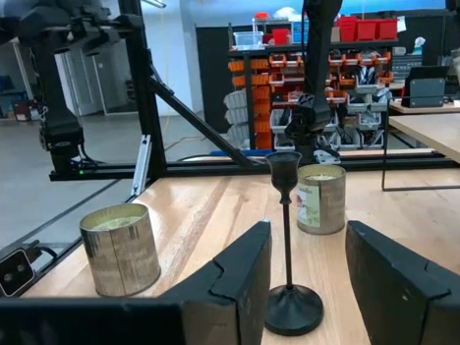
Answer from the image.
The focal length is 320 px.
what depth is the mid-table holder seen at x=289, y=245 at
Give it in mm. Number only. 301
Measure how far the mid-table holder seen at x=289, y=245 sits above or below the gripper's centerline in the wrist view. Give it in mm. down 109
